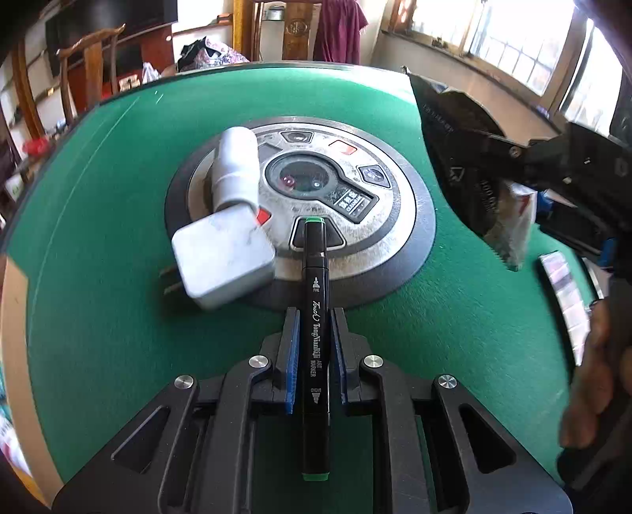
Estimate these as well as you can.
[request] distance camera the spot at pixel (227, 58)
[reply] about 1.156 metres
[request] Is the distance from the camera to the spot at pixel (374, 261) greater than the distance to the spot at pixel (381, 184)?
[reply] no
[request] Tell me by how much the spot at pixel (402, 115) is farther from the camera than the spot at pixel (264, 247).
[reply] about 0.183 metres
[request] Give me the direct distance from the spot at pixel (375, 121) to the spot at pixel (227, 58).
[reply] about 1.609 metres
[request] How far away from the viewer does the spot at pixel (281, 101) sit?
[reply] about 0.283 metres
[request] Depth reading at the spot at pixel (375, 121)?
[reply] about 0.277 metres
